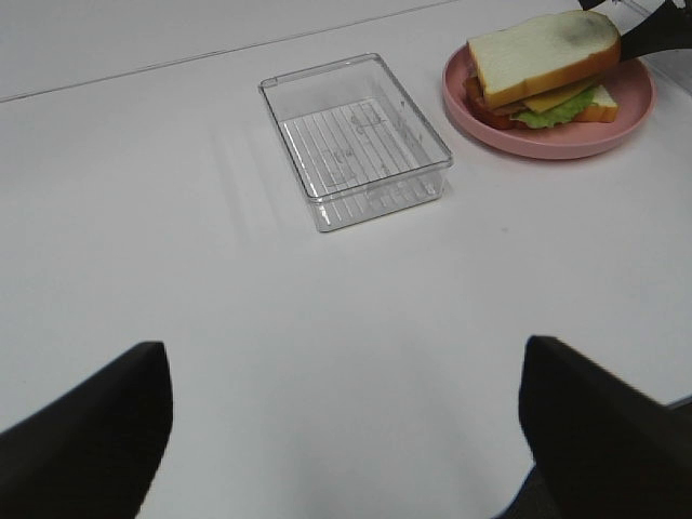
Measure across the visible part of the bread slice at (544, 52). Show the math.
Real size: about 13.6 cm
Opposite edges: (478, 74), (618, 29)
Apparent size = sqrt((618 - 478)^2 + (74 - 29)^2) = 147 px
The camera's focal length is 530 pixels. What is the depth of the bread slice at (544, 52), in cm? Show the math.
Distance from the camera = focal length * real size / apparent size = 530 * 13.6 / 147 = 49.0 cm
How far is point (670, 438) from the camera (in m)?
0.078
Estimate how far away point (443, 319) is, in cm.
41.0
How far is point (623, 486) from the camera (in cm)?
8.2
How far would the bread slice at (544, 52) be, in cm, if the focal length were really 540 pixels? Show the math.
Distance from the camera = focal length * real size / apparent size = 540 * 13.6 / 147 = 50.0 cm
